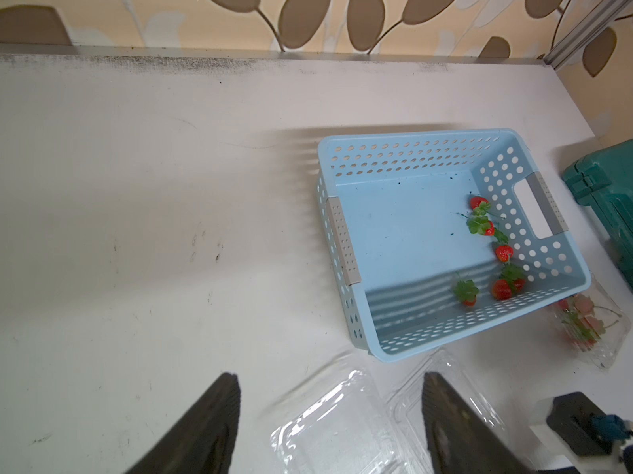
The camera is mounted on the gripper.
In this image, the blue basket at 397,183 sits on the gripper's right.
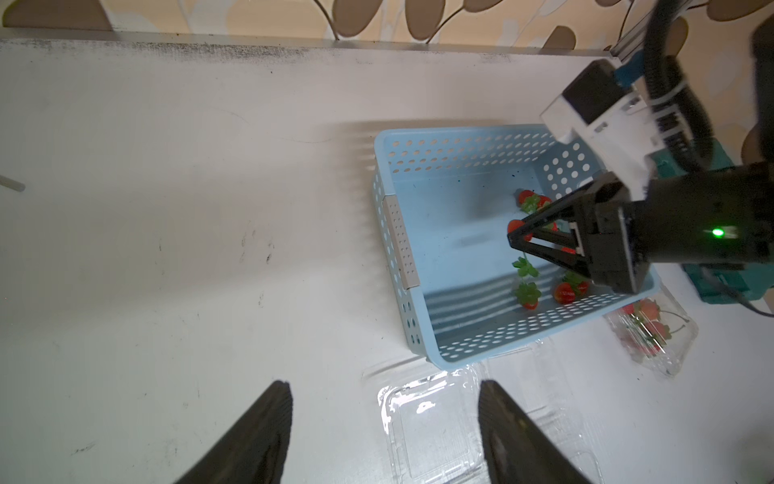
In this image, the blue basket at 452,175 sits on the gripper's right.
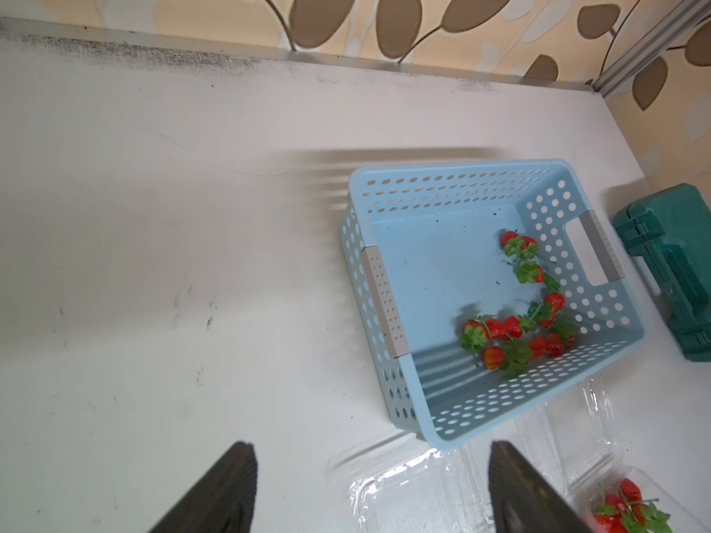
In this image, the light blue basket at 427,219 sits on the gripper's right.
